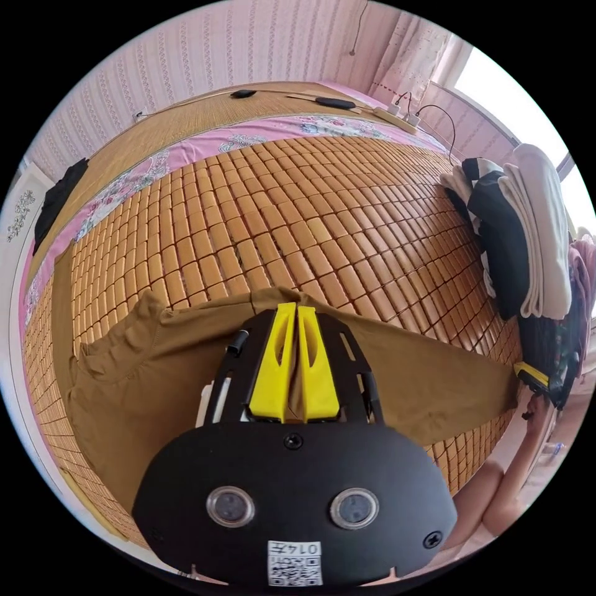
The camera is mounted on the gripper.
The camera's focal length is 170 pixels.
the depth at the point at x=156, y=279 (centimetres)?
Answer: 18.6 centimetres.
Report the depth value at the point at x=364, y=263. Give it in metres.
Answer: 0.222 metres.
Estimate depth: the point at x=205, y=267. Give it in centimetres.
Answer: 19.8 centimetres.
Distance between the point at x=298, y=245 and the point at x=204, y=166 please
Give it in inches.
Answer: 10.7 inches.
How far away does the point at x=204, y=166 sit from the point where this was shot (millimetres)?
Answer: 246 millimetres.
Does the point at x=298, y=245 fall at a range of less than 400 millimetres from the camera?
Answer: Yes.
